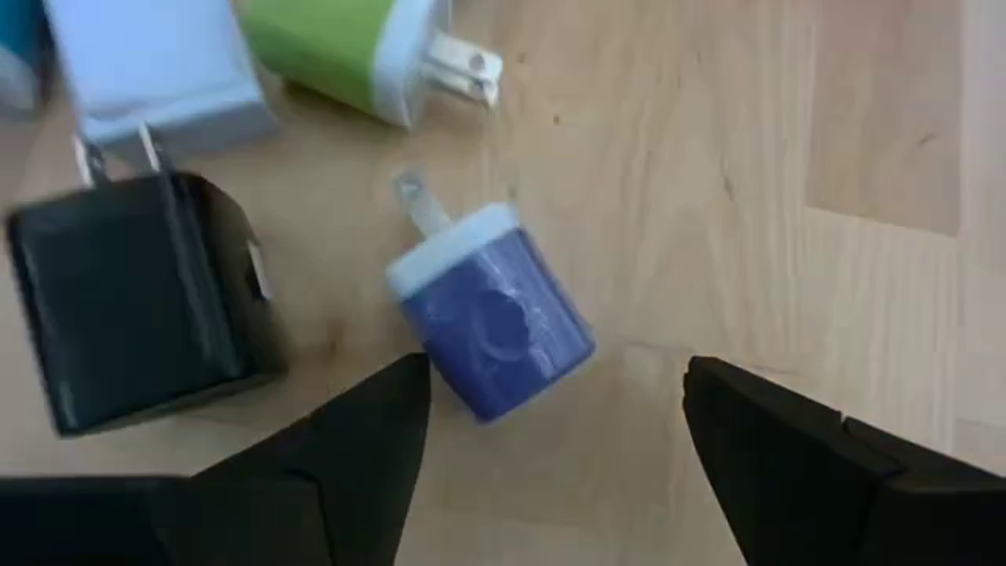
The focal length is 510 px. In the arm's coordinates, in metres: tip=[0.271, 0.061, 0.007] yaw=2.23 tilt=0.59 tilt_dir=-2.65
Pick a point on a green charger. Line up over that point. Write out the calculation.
Green charger: at (354, 52)
Where the gripper would land: (554, 373)
Error right in the picture ≈ -0.043 m
Error up in the picture ≈ 0.061 m
Picture right, in the arm's axes = (cos(yaw), sin(yaw)) = (cos(2.23), sin(2.23)) = (-0.612, 0.790)
Picture up, in the arm's axes = (-sin(yaw), cos(yaw)) = (-0.790, -0.612)
Move = error right × picture right + error up × picture up = -0.043 × (-0.612, 0.790) + 0.061 × (-0.790, -0.612) = (-0.022, -0.071) m
Goal = tip + move = (0.271, 0.061) + (-0.022, -0.071) = (0.249, -0.010) m
Distance to move = √((-0.022)² + (-0.071)²) = 0.074 m
Lined up before moving (within 0.02 m)? 0.074 ≥ 0.02, so no
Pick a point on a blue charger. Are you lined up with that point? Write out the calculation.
Blue charger: at (491, 329)
Where the gripper would land: (554, 373)
Error right in the picture ≈ -0.015 m
Error up in the picture ≈ 0.007 m
Picture right, in the arm's axes = (cos(yaw), sin(yaw)) = (cos(2.23), sin(2.23)) = (-0.612, 0.790)
Picture up, in the arm's axes = (-sin(yaw), cos(yaw)) = (-0.790, -0.612)
Move = error right × picture right + error up × picture up = -0.015 × (-0.612, 0.790) + 0.007 × (-0.790, -0.612) = (0.004, -0.016) m
Goal = tip + move = (0.271, 0.061) + (0.004, -0.016) = (0.275, 0.045) m
Distance to move = √(0.004² + (-0.016)²) = 0.016 m
Lined up (within 0.02 m)? 0.016 < 0.02, so yes
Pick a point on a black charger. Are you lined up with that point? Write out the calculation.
Black charger: at (139, 299)
Where the gripper would land: (554, 373)
Error right in the picture ≈ -0.073 m
Error up in the picture ≈ 0.010 m
Picture right, in the arm's axes = (cos(yaw), sin(yaw)) = (cos(2.23), sin(2.23)) = (-0.612, 0.790)
Picture up, in the arm's axes = (-sin(yaw), cos(yaw)) = (-0.790, -0.612)
Move = error right × picture right + error up × picture up = -0.073 × (-0.612, 0.790) + 0.010 × (-0.790, -0.612) = (0.037, -0.064) m
Goal = tip + move = (0.271, 0.061) + (0.037, -0.064) = (0.308, -0.003) m
Distance to move = √(0.037² + (-0.064)²) = 0.074 m
Lined up (within 0.02 m)? 0.074 ≥ 0.02, so no
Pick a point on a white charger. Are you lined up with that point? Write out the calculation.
White charger: at (150, 65)
Where the gripper would land: (554, 373)
Error right in the picture ≈ -0.085 m
Error up in the picture ≈ 0.061 m
Picture right, in the arm's axes = (cos(yaw), sin(yaw)) = (cos(2.23), sin(2.23)) = (-0.612, 0.790)
Picture up, in the arm's axes = (-sin(yaw), cos(yaw)) = (-0.790, -0.612)
Move = error right × picture right + error up × picture up = -0.085 × (-0.612, 0.790) + 0.061 × (-0.790, -0.612) = (0.004, -0.104) m
Goal = tip + move = (0.271, 0.061) + (0.004, -0.104) = (0.275, -0.043) m
Distance to move = √(0.004² + (-0.104)²) = 0.104 m
Lined up (within 0.02 m)? 0.104 ≥ 0.02, so no
